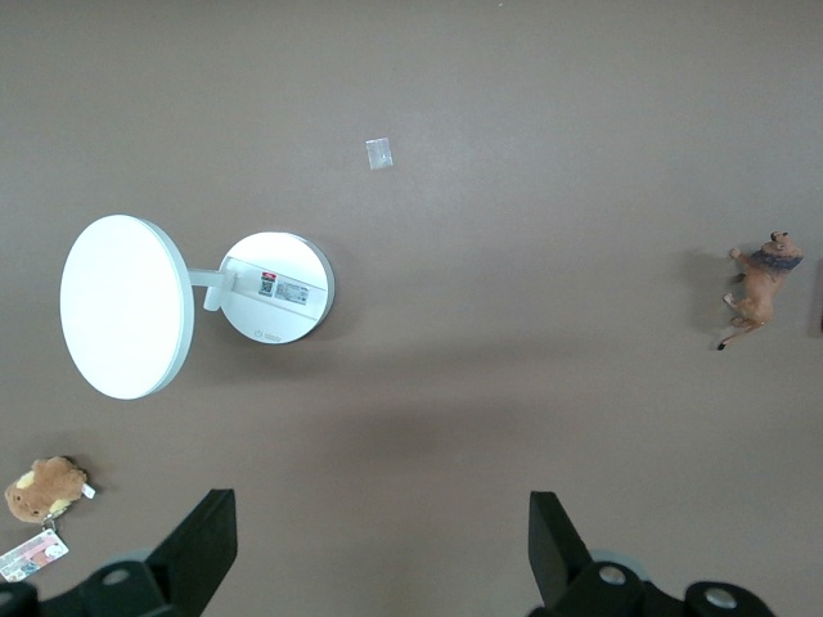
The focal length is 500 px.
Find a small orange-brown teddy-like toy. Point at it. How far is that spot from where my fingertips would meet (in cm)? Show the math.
Where the fingertips would meet: at (384, 502), depth ≈ 16.4 cm
Small orange-brown teddy-like toy: at (49, 487), depth ≈ 55.3 cm
Forward = object depth - fingertip depth = 55.3 - 16.4 = 38.9 cm
Right of the fingertips ≈ -40.0 cm
Down from the fingertips ≈ 13.3 cm
Straight-line distance = √(forward² + right² + down²) = √(38.9² + (-40.0)² + 13.3²) = 57.4 cm
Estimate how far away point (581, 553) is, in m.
0.116
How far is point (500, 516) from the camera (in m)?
0.580
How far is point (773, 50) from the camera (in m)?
0.504
